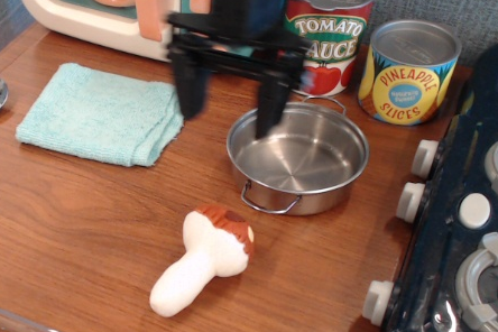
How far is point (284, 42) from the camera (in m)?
0.41
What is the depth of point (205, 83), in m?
0.48
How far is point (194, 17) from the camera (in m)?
0.45
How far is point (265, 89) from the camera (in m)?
0.42
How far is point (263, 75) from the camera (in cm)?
42.0
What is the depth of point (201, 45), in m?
0.46
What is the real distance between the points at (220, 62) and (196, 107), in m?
0.04
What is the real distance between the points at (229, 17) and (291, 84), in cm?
5.6
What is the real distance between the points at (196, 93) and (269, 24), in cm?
6.8
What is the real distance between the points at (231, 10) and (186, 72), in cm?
5.5
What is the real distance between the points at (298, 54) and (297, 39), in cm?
1.4
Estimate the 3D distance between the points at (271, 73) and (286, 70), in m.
0.009
